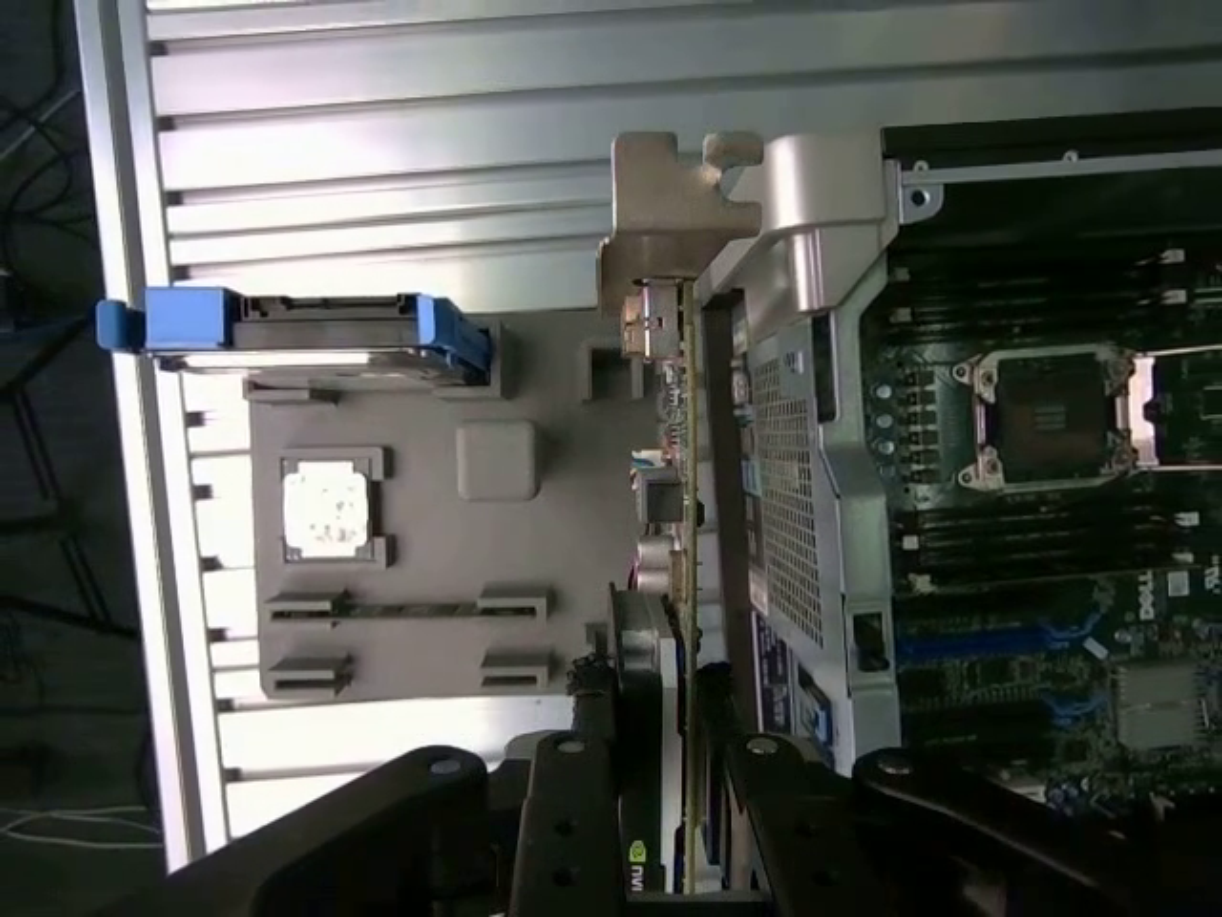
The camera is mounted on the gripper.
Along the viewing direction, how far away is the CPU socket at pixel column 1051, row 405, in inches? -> The CPU socket at pixel column 1051, row 405 sits about 15.5 in away.
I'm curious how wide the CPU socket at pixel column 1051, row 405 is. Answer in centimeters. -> Around 8.1 cm, I'd say.
